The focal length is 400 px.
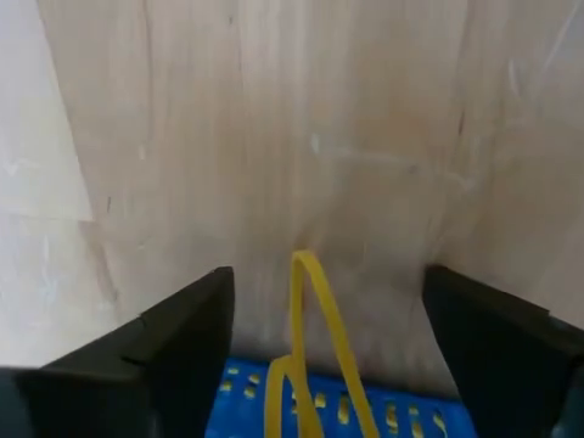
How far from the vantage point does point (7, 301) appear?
135mm

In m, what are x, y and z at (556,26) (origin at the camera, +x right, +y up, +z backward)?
(0.049, 0.036, -0.072)

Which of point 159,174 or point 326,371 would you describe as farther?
point 326,371

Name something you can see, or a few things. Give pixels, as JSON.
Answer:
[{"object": "yellow band", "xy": [315, 330]}]

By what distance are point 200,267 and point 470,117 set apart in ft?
0.261

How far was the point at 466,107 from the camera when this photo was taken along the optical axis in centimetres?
8.2

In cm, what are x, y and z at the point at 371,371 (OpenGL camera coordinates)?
(2.5, -4.7, -12.2)

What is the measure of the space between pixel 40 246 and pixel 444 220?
0.117 m

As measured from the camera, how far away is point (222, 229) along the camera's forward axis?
0.106 metres

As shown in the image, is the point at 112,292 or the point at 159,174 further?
the point at 112,292

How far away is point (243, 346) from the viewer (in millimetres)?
126

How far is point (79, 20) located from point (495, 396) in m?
0.117

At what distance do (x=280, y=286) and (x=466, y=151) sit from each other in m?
0.060

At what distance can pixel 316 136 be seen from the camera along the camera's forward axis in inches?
3.54

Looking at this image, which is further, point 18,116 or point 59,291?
point 59,291

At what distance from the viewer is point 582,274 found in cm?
9.4

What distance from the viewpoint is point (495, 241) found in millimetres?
94

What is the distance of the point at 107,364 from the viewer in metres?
0.057
